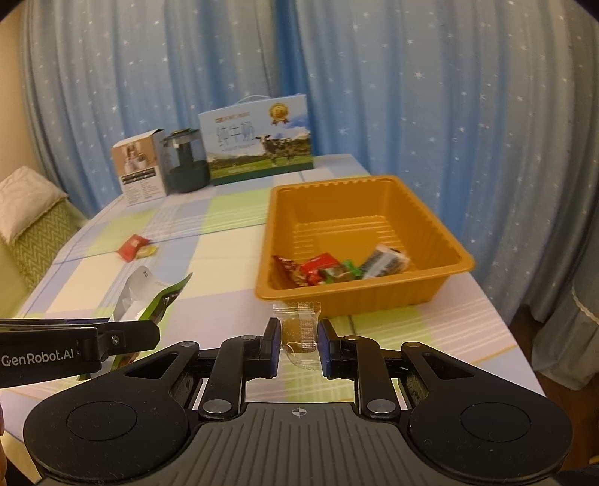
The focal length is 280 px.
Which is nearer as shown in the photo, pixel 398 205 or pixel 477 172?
pixel 398 205

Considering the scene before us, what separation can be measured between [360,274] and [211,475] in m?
0.29

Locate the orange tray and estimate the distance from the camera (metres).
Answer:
[359, 299], 0.269 metres

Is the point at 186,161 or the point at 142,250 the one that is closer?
the point at 142,250

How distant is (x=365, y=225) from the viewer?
0.45 m

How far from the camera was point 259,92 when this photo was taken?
28.92 inches

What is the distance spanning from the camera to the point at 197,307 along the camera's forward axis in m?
0.34

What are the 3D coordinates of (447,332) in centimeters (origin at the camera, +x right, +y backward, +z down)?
(15.5, -25.5, 7.6)

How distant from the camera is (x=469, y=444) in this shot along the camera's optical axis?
39 mm

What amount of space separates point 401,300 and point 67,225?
57.82 inches

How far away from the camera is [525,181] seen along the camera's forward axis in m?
0.73

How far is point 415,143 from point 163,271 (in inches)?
31.67

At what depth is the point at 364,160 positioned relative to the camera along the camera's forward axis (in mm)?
867

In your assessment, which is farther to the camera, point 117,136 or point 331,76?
point 117,136

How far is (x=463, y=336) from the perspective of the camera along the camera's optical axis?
24.6 centimetres

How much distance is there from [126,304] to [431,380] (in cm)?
17.6

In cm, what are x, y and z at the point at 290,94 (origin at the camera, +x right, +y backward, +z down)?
(-2.4, -81.6, -54.4)

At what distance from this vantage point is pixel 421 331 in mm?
264

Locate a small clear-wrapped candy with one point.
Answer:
(299,325)
